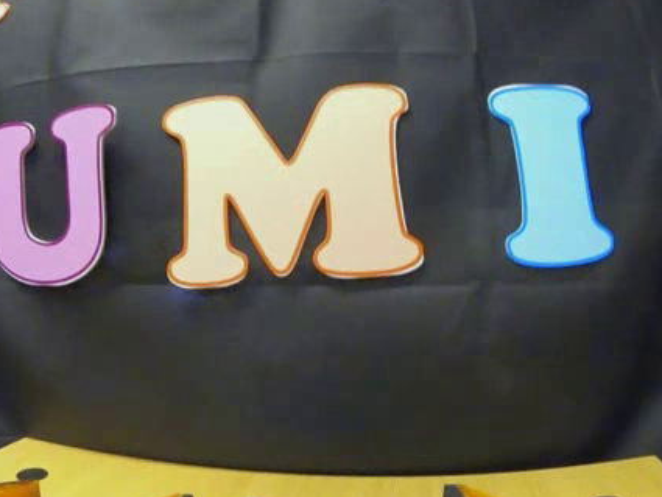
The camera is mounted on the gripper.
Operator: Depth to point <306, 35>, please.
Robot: It's roughly 70.1 cm from the lens.
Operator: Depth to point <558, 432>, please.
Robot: It's roughly 64.6 cm from the lens.
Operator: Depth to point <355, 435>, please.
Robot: It's roughly 66.4 cm from the lens.
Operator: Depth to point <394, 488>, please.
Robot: It's roughly 61.1 cm from the lens.
